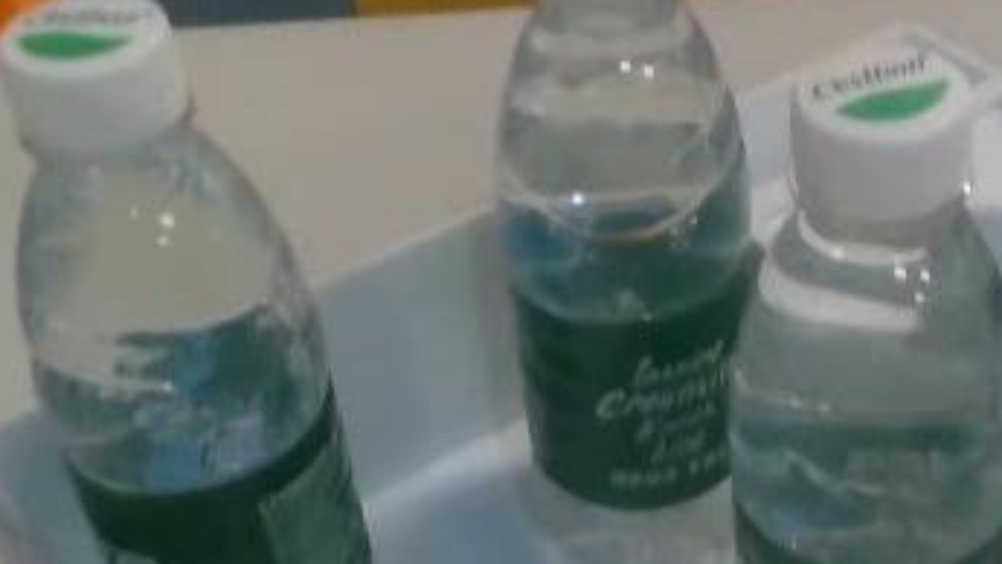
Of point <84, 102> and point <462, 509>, point <84, 102> is higher.
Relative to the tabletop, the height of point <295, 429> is 9.7 cm.
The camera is 34.7 cm above the tabletop.
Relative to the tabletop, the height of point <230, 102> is 0.0 cm.
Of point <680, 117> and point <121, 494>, point <680, 117> is higher.
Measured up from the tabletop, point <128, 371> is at 12.5 cm.
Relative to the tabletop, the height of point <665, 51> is 15.2 cm.
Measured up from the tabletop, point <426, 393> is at 2.8 cm.
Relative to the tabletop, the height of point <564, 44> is 15.6 cm.
